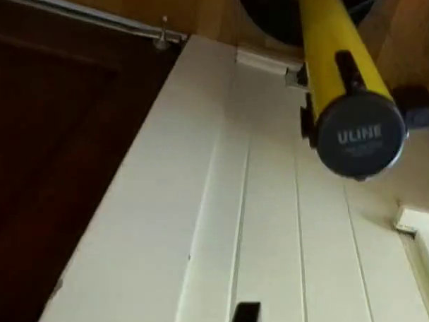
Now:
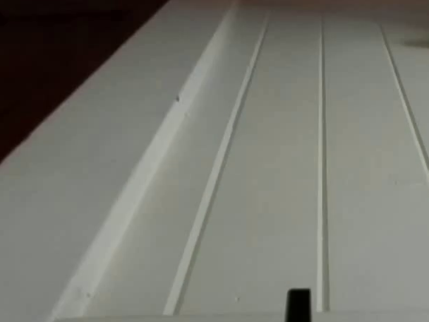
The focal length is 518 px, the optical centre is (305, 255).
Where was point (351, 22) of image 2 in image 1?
[319, 172]
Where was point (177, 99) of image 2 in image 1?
[188, 255]
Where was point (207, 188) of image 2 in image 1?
out of view
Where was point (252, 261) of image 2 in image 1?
out of view
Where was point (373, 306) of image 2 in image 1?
out of view
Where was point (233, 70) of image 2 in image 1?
[225, 214]
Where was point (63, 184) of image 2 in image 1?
out of view
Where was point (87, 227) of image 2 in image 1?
out of view
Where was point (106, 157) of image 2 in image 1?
out of view
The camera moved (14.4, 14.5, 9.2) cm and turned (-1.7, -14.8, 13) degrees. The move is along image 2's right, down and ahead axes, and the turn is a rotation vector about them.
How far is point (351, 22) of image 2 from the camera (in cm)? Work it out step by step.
Match in image 1: (319, 172)
Lens distortion: small
With the camera's turn undone = (319, 172) rotated by (1.7, 14.8, -13) degrees = (434, 136)
Shift in y = 136 − 22 = 114 px
Pixels from centre = 136 − 255 = -119 px
Depth = (focal length × move down − pixels from centre × move ahead) ÷ shift = (518 × 14.5 − (-119) × 9.2) ÷ 114 = (7511 − (-1094.8)) ÷ 114 = 8605.8 ÷ 114 = 75.5 cm
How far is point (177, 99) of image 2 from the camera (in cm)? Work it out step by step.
Match in image 1: (188, 255)
Lens distortion: small
With the camera's turn undone = (188, 255) rotated by (1.7, 14.8, -13) degrees = (324, 251)
Shift in y = 251 − 99 = 152 px
Pixels from centre = 251 − 255 = -4 px
Depth = (focal length × move down − pixels from centre × move ahead) ÷ shift = (518 × 14.5 − (-4) × 9.2) ÷ 152 = (7511 − (-36.8)) ÷ 152 = 7547.8 ÷ 152 = 49.7 cm
